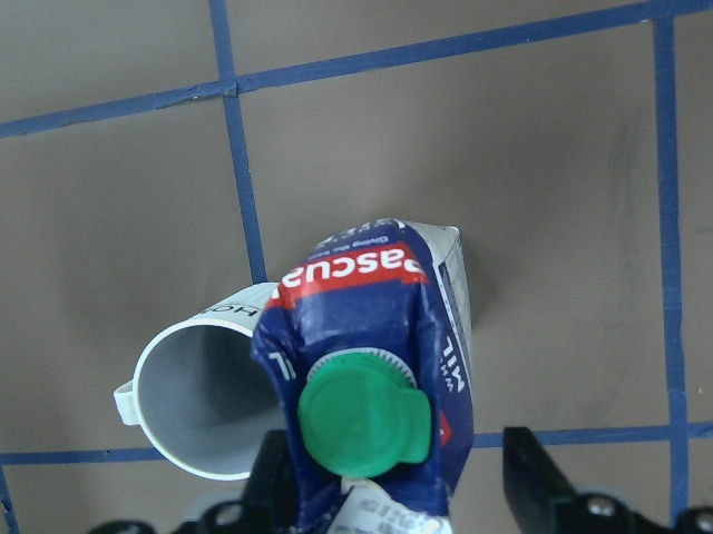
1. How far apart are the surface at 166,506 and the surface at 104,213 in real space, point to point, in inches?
Around 8.5 inches
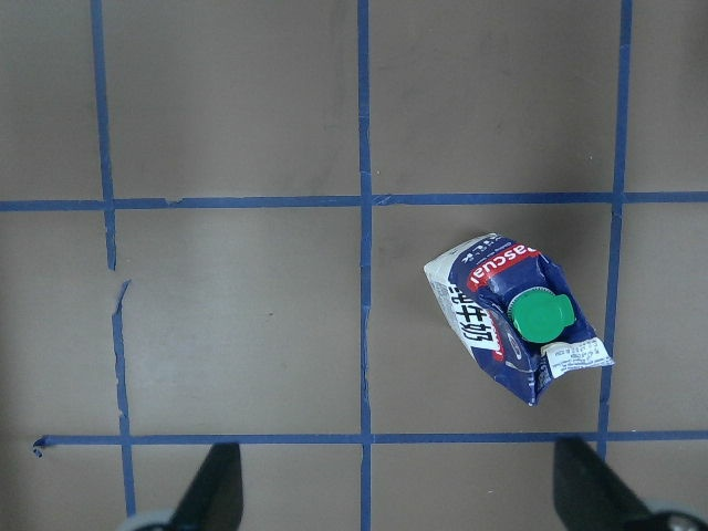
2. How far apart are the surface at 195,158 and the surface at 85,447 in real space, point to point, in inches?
Around 12.3 inches
